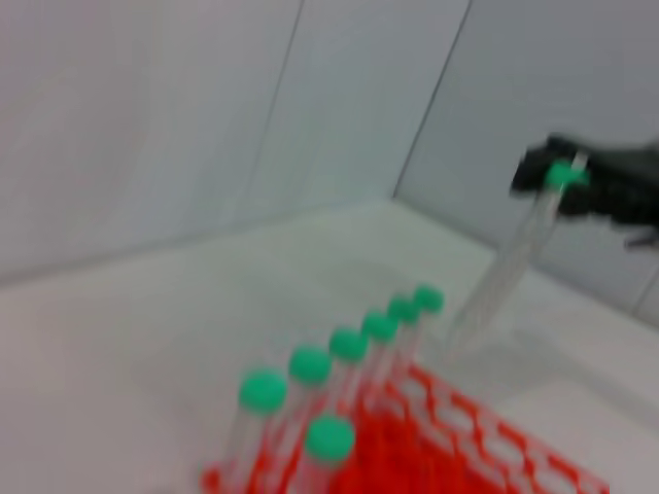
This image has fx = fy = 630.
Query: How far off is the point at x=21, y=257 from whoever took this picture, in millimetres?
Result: around 484 mm
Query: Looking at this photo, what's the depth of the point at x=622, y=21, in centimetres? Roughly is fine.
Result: around 79 cm
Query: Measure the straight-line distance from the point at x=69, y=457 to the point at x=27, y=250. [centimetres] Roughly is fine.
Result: around 19 cm
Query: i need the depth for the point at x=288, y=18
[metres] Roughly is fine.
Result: around 0.59 m
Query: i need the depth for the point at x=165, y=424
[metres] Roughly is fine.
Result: around 0.40 m
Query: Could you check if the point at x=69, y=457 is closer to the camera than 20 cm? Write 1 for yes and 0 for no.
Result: 0
